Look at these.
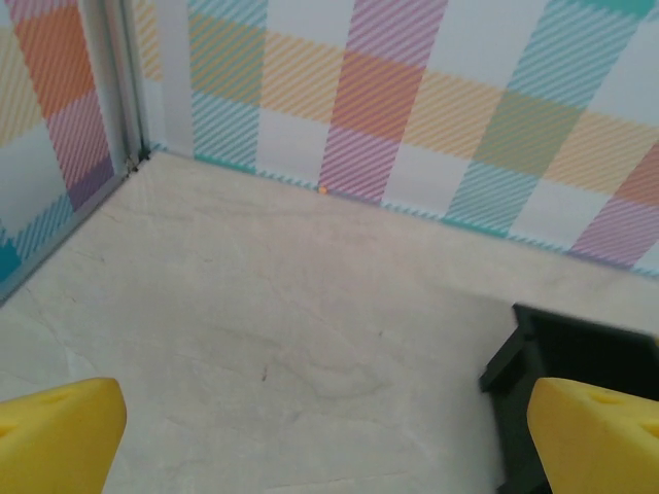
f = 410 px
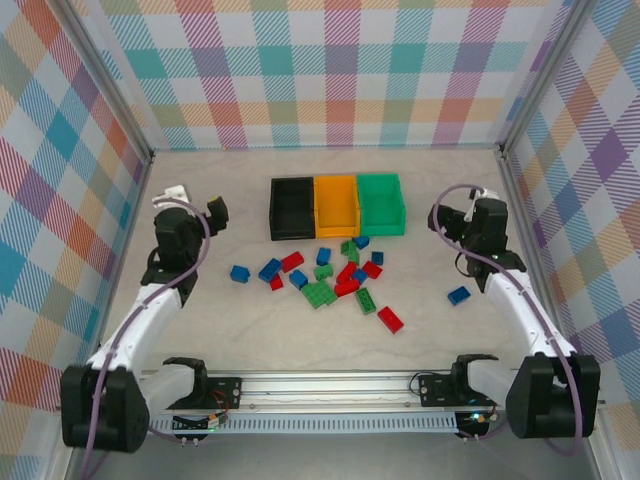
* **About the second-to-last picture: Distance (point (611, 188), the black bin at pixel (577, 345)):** 24.8 centimeters.
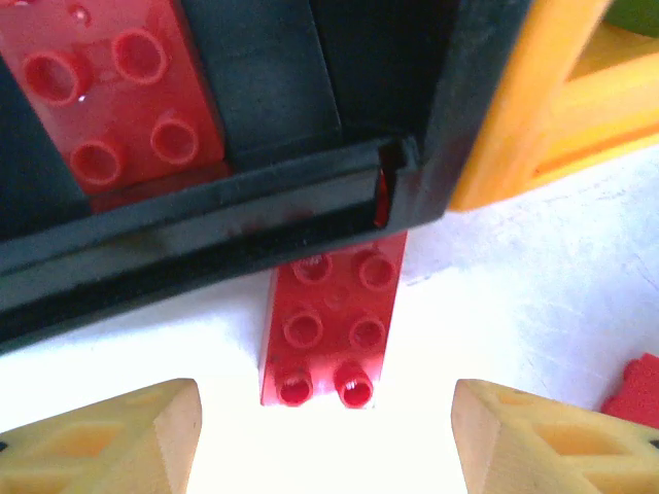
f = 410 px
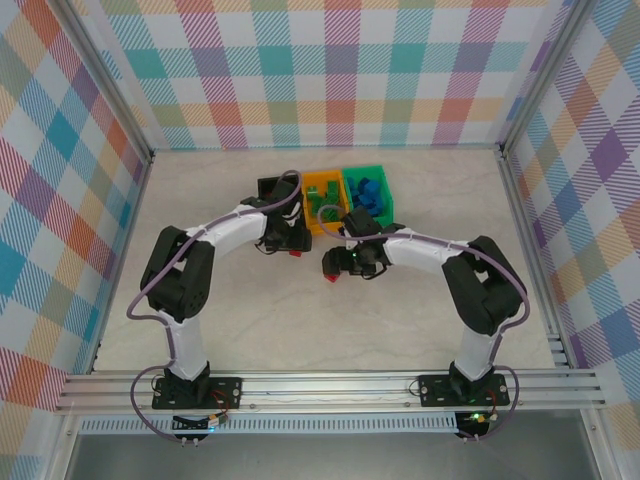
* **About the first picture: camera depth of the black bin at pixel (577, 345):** 32.8 centimeters.
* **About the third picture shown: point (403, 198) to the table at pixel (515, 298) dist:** 8.3 centimeters.
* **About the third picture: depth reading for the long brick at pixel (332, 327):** 10.5 centimeters.
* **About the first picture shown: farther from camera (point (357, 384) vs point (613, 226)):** Point (613, 226).
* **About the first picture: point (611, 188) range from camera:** 47.4 centimeters.
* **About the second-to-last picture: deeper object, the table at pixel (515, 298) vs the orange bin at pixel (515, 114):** The table.
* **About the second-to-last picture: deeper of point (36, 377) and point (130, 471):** Point (36, 377).
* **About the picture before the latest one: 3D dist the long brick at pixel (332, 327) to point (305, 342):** 0.8 centimeters.
